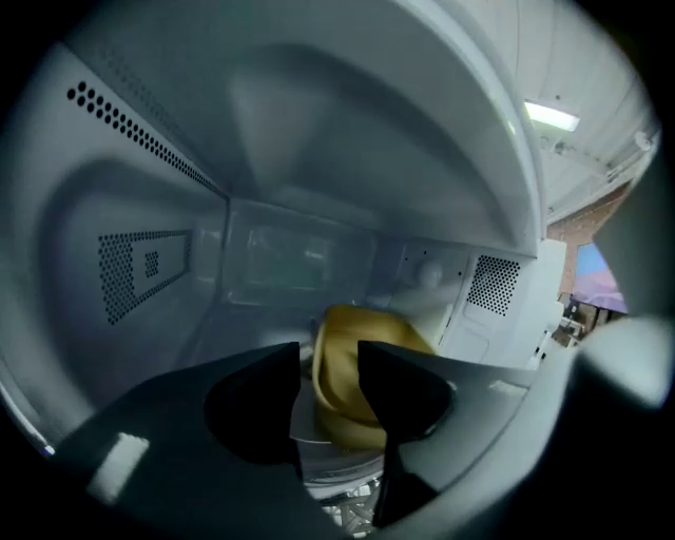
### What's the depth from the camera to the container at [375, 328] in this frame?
7.6 inches

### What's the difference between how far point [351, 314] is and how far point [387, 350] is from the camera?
4.7 inches

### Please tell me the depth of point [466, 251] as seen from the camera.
6.1 inches

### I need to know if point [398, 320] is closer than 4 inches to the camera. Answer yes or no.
no

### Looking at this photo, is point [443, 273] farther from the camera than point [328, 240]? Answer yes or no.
no

